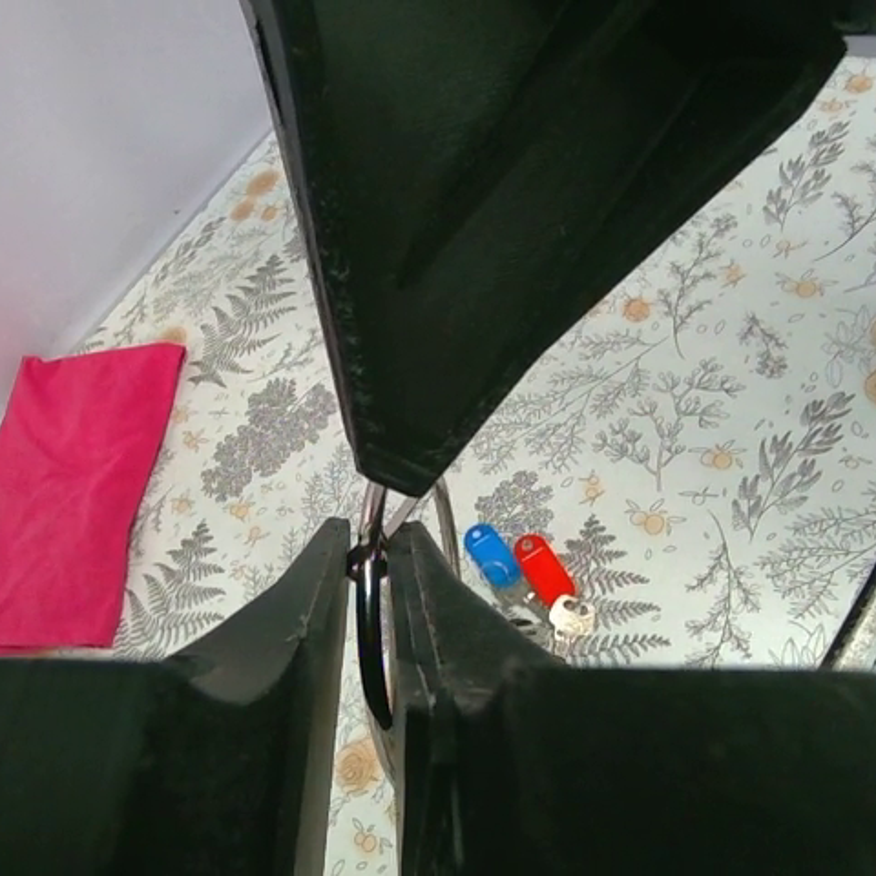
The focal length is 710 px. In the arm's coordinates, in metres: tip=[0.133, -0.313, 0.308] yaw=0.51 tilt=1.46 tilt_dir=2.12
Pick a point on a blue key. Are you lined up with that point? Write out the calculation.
Blue key: pixel (484, 546)
Going straight down, the gripper lands at: (559, 762)
Gap right in the picture ≈ -0.029 m
Gap up in the picture ≈ 0.131 m
Picture right, in the arm's axes = (cos(yaw), sin(yaw)) = (cos(0.51), sin(0.51)) = (0.873, 0.488)
Picture up, in the arm's axes = (-sin(yaw), cos(yaw)) = (-0.488, 0.873)
Move = gap right × picture right + gap up × picture up = -0.029 × (0.873, 0.488) + 0.131 × (-0.488, 0.873) = (-0.089, 0.100) m
Goal = tip + move = (0.133, -0.313) + (-0.089, 0.100) = (0.044, -0.213) m
Distance to move = √((-0.089)² + 0.100²) = 0.134 m
Lined up (within 0.02 m)? 0.134 ≥ 0.02, so no
